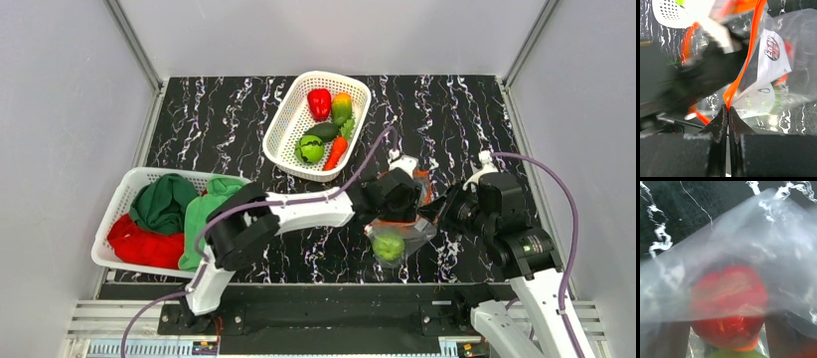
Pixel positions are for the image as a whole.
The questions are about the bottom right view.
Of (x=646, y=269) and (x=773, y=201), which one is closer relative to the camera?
(x=646, y=269)

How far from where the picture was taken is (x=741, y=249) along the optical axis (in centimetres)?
18.2

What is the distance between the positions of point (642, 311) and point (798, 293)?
172 millimetres

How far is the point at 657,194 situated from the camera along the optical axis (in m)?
0.159

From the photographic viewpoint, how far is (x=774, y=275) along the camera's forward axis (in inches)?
7.84

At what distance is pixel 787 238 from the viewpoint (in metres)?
0.199

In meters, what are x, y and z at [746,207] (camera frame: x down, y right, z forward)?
(-0.063, 0.019, 0.184)

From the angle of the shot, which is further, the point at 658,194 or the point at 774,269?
the point at 774,269

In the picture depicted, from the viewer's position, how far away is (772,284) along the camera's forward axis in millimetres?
200

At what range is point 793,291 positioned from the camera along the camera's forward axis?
210mm

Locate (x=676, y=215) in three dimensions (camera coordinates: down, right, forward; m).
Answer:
(-0.050, -0.048, 0.165)

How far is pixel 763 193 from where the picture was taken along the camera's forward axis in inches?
7.46

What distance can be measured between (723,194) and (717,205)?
0.041 ft

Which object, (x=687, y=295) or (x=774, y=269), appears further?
(x=774, y=269)

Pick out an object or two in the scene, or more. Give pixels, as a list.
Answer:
- red pepper (728, 298)
- clear film (803, 257)

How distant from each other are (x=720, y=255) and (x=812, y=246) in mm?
116

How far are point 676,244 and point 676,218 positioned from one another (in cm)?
2.4

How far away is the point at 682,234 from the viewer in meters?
0.168
